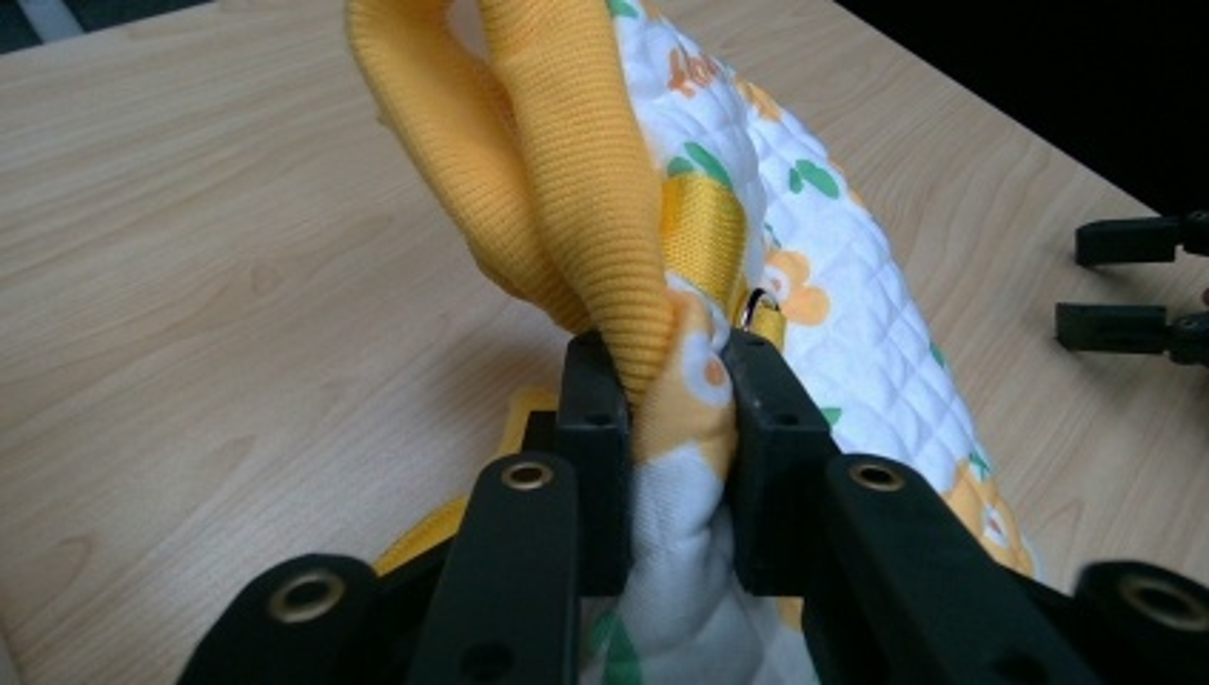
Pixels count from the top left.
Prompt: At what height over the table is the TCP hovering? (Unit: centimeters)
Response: about 11.8 centimetres

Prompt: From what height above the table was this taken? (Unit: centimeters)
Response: about 21.6 centimetres

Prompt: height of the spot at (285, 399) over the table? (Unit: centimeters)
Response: about 0.0 centimetres

